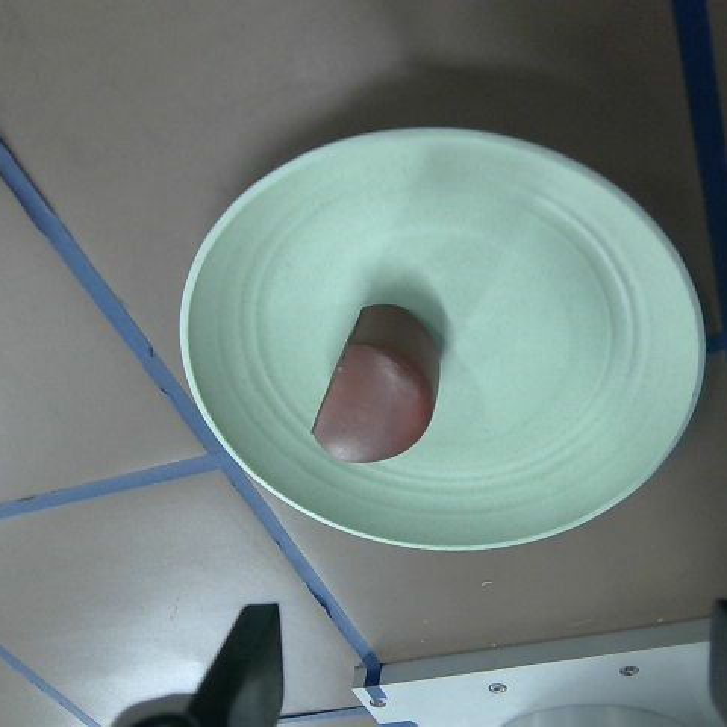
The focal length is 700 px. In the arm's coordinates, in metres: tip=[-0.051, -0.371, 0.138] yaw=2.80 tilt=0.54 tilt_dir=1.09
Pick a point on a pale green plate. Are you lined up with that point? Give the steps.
Pale green plate: pixel (556, 294)
Where the gripper would land: (497, 302)
Gap right in the picture ≈ 0.022 m
Gap up in the picture ≈ 0.005 m
Picture right, in the arm's axes = (cos(yaw), sin(yaw)) = (cos(2.80), sin(2.80)) = (-0.942, 0.335)
Picture up, in the arm's axes = (-sin(yaw), cos(yaw)) = (-0.335, -0.942)
Move = gap right · picture right + gap up · picture up = 0.022 · (-0.942, 0.335) + 0.005 · (-0.335, -0.942) = (-0.022, 0.003) m
Target = tip + move = (-0.051, -0.371) + (-0.022, 0.003) = (-0.073, -0.368) m
Length of the move = √((-0.022)² + 0.003²) = 0.022 m
Lined up (within 0.02 m)? 0.022 ≥ 0.02, so no
